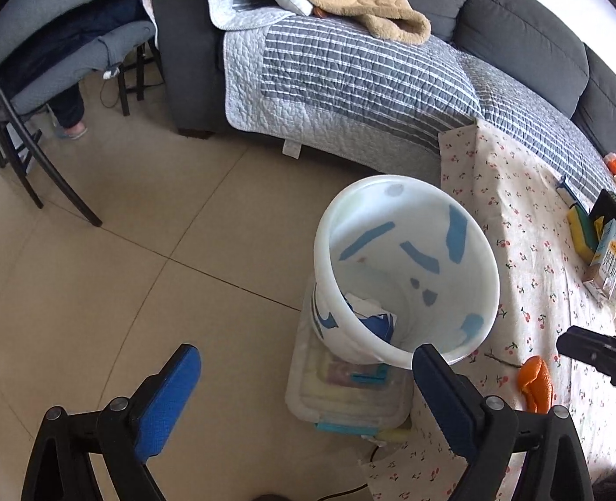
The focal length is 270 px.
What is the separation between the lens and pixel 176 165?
0.67 meters

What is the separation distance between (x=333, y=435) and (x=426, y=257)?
1.111ft

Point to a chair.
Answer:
[32, 86]

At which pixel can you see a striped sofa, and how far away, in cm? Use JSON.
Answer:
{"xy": [360, 77], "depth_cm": 42.8}

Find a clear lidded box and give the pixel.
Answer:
(347, 392)

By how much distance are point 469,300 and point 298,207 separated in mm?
450

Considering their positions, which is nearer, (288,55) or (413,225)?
(413,225)

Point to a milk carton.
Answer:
(610, 256)

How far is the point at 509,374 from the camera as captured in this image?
0.17 metres

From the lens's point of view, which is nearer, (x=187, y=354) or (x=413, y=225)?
(x=187, y=354)

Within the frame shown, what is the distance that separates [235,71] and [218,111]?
0.15 metres

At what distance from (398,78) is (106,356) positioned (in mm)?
778

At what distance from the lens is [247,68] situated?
0.47 metres

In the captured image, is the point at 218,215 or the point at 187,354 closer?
the point at 187,354

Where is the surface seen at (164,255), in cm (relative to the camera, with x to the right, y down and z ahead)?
(-31.1, 0.6, 52.6)

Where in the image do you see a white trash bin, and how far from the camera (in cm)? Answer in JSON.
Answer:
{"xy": [408, 265], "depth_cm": 34.9}

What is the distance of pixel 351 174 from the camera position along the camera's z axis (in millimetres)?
693

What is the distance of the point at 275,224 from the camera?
0.59m

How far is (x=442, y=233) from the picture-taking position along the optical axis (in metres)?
0.28

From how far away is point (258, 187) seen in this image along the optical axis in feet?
2.10

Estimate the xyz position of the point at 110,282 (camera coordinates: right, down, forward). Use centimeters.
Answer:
(-44.0, 6.1, 47.7)

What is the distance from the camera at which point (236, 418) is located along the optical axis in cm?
38.6
